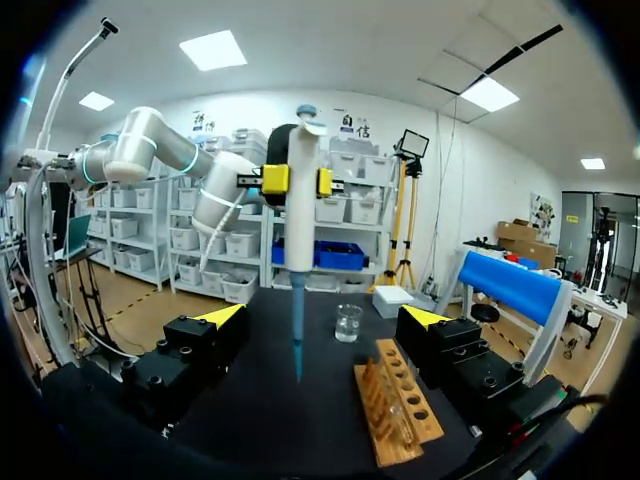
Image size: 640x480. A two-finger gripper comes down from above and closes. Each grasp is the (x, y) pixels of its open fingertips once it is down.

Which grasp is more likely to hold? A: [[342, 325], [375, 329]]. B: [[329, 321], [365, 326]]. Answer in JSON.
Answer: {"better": "B", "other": "finger_hits_object"}

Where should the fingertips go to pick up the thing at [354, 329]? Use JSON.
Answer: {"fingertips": [[332, 317], [364, 321]]}

